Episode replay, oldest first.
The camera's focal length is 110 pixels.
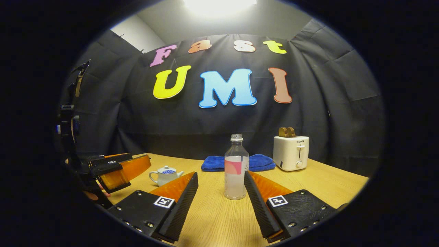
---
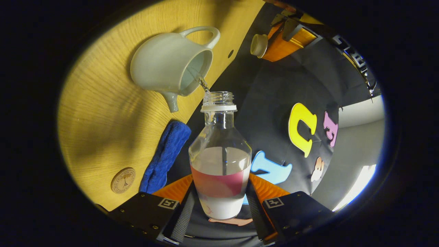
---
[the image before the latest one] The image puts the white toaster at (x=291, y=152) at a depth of 334 millimetres.
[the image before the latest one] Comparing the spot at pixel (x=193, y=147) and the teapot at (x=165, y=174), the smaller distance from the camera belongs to the teapot at (x=165, y=174).
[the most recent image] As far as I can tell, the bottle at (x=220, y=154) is 85 millimetres from the camera.
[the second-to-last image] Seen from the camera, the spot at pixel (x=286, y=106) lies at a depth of 574 millimetres.
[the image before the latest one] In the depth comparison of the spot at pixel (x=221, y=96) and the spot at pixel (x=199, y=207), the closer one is the spot at pixel (x=199, y=207).
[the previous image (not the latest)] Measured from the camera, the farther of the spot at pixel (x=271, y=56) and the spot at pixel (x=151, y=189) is the spot at pixel (x=271, y=56).
